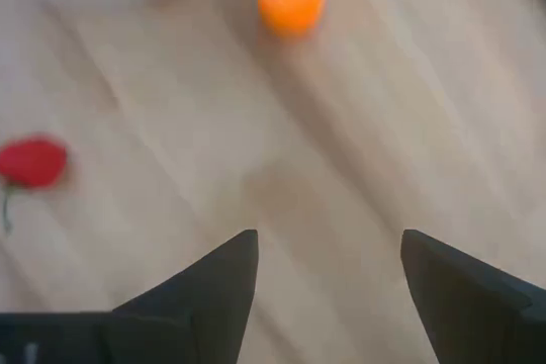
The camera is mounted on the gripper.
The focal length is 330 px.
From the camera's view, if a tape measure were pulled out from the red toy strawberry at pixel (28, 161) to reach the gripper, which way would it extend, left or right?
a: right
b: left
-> a
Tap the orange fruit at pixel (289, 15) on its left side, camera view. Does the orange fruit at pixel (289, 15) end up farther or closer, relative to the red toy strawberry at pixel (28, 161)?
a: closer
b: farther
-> b
